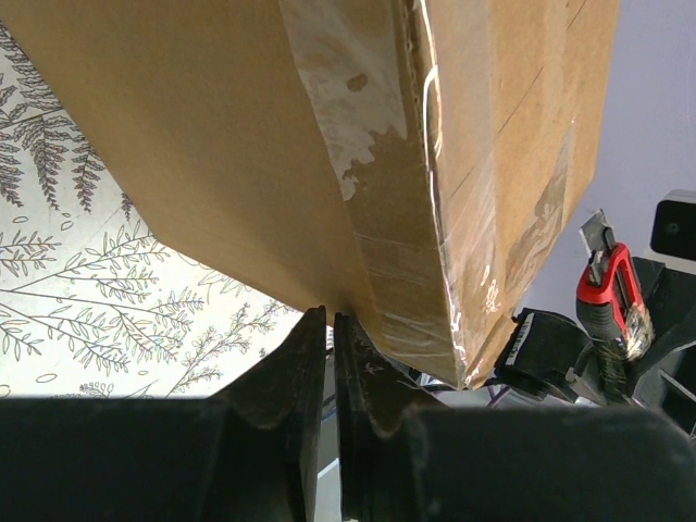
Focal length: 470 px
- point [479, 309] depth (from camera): 12.4 centimetres
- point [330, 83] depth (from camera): 8.1 centimetres
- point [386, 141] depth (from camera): 8.3 centimetres
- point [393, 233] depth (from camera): 9.9 centimetres
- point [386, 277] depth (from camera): 11.2 centimetres
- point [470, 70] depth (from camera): 8.4 centimetres
